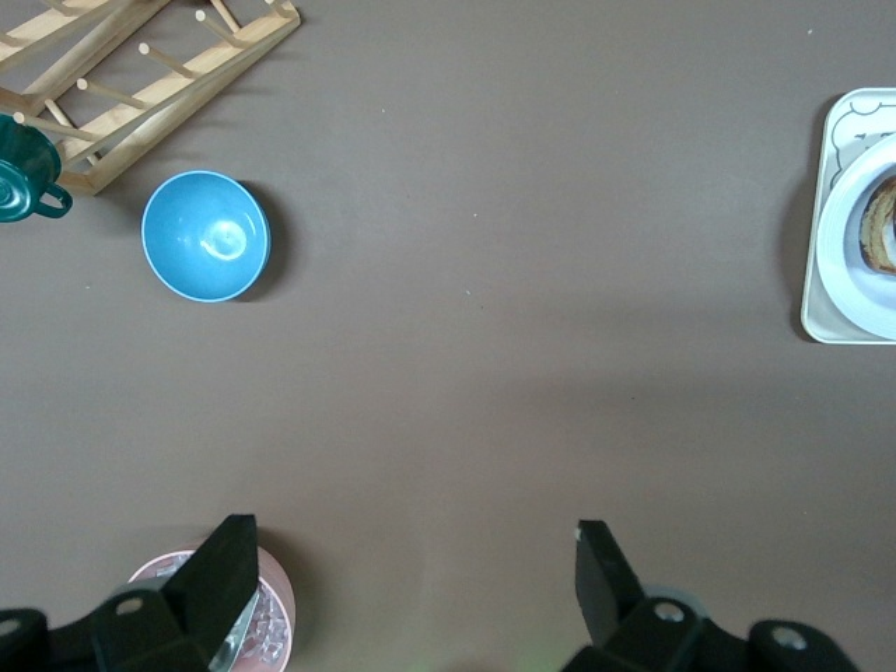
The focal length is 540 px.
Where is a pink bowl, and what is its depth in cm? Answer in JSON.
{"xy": [273, 616], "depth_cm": 63.6}
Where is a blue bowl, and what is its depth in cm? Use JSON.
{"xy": [205, 235], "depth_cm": 59.8}
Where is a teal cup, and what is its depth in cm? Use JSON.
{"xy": [21, 189], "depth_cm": 46.8}
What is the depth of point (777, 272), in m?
0.598
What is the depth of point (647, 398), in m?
0.627
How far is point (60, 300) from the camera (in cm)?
63.3
